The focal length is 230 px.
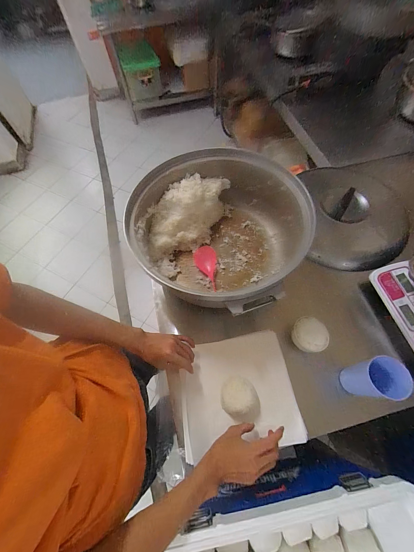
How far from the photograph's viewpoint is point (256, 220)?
78.0 cm

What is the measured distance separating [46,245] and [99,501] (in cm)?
212.6

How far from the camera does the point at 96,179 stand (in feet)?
7.08

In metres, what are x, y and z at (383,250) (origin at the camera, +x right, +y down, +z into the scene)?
(0.554, -0.078, 0.719)

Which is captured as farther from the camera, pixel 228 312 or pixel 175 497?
pixel 228 312

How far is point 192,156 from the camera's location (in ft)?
2.24

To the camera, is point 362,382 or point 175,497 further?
point 362,382

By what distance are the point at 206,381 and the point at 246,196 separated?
579 millimetres

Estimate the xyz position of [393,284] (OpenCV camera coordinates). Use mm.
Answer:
(505, 24, 623)

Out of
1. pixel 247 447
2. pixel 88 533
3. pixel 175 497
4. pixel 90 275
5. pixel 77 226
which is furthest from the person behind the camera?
pixel 77 226

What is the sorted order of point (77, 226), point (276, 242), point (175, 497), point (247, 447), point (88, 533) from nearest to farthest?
point (88, 533)
point (175, 497)
point (247, 447)
point (276, 242)
point (77, 226)

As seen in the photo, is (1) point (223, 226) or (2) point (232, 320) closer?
(2) point (232, 320)

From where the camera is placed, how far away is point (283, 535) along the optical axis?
498mm

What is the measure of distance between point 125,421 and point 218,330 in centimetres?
31.0

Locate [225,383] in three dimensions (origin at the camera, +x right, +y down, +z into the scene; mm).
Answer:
(46, 263, 564)

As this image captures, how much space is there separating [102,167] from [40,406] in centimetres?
235.8

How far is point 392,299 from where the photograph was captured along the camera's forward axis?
61.7cm

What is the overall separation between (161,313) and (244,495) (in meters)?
0.45

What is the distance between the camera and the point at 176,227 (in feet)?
2.30

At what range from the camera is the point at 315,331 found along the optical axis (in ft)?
1.89

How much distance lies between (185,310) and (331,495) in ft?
1.56

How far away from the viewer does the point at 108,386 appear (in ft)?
1.37

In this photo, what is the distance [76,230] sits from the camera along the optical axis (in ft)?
6.58
